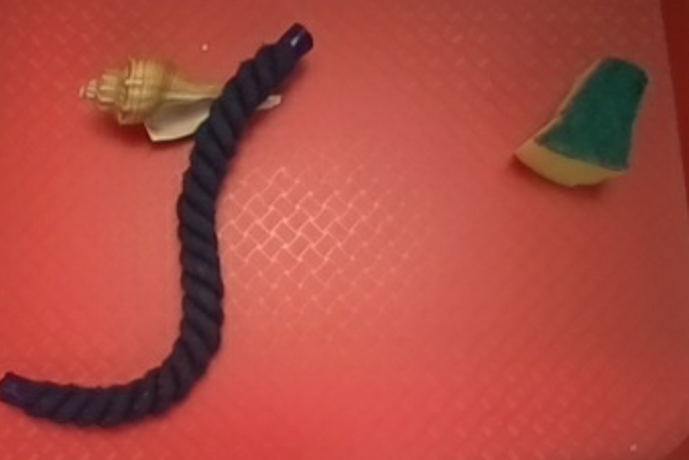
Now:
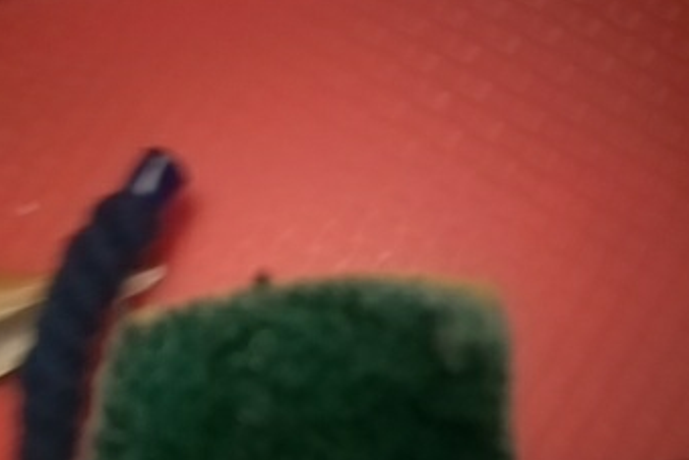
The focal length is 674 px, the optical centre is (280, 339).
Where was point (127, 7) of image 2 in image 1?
out of view
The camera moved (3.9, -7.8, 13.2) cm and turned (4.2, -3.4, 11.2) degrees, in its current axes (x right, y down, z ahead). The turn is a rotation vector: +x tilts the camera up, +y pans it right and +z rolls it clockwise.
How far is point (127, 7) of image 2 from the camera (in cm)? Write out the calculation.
Match in image 1: out of view, so can't triangulate
Depth by eye: about 19.7 cm
